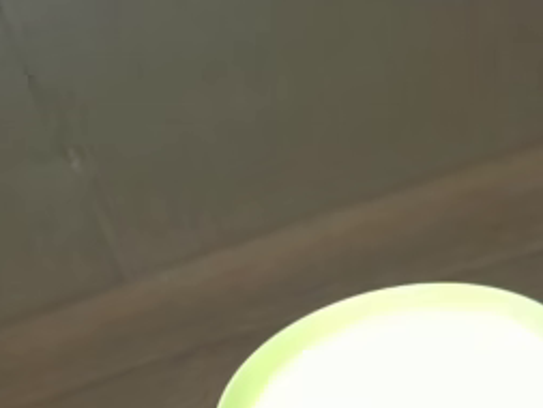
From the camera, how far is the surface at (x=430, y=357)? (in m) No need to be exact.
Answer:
I'd estimate 0.39 metres.
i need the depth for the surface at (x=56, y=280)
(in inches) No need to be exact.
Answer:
26 inches, roughly.
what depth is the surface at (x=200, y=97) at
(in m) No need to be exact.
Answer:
Its depth is about 0.61 metres.
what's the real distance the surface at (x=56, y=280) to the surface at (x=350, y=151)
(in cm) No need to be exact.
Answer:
Around 30 centimetres, point to point.
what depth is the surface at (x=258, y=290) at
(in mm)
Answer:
548 millimetres, roughly.
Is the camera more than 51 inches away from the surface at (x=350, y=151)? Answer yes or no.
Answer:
no
